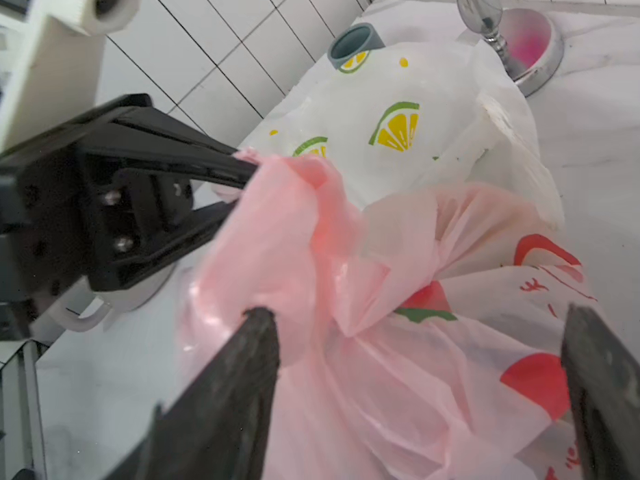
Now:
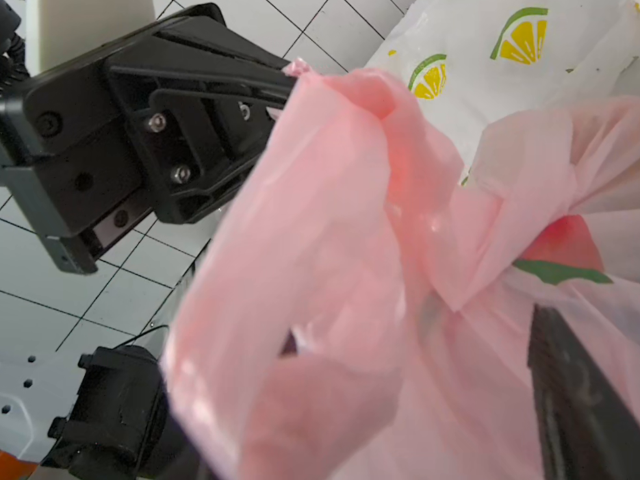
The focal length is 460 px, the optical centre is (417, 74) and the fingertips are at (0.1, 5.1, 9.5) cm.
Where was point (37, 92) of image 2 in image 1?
[26, 169]
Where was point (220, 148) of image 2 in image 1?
[158, 221]
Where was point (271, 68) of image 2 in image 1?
[222, 153]
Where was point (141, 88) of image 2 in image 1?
[105, 167]
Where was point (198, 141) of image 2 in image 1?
[143, 214]
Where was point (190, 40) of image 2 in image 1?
[149, 128]
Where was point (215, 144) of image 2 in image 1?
[156, 218]
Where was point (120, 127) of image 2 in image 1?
[77, 200]
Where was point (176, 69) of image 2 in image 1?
[141, 152]
